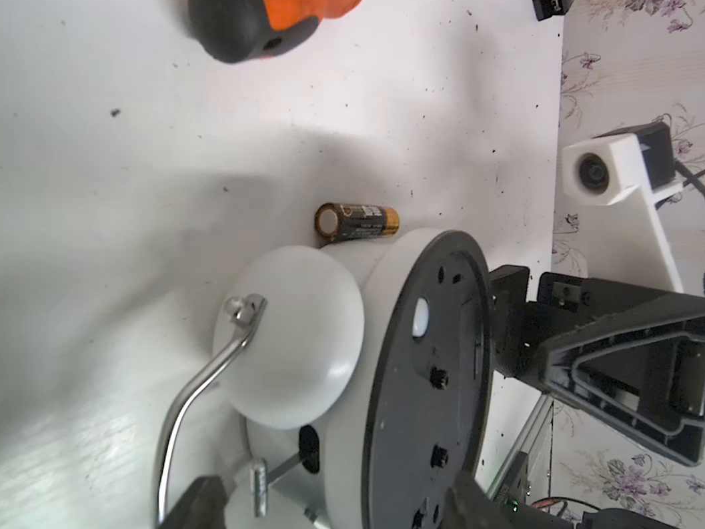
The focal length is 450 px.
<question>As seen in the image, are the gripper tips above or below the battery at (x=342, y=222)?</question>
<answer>below</answer>
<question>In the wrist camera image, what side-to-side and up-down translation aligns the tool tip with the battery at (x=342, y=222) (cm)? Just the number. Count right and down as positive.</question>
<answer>(+0.2, -1.4)</answer>
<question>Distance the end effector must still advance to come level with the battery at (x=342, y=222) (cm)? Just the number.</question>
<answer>9.9</answer>
